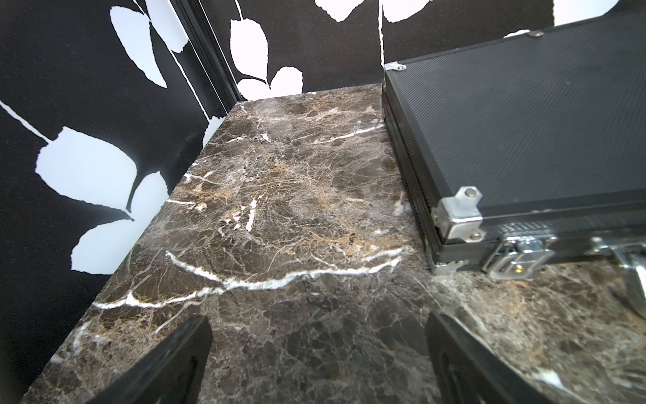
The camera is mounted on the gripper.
Need depth of the surface at [377, 33] from the camera. Answer: The surface at [377, 33] appears at a camera distance of 34.7 cm.
How long would a straight line from the surface at [310, 190] to the surface at [377, 33] be? Answer: The vector from the surface at [310, 190] to the surface at [377, 33] has a length of 26.8 cm.
depth of the surface at [585, 239] Answer: The estimated depth of the surface at [585, 239] from the camera is 11.8 cm.
What's the depth to the surface at [216, 89]? Answer: From the look of it, the surface at [216, 89] is 42.4 cm from the camera.
Compute the depth of the surface at [310, 190] in camera coordinates. Answer: The range from the camera to the surface at [310, 190] is 24.5 cm.
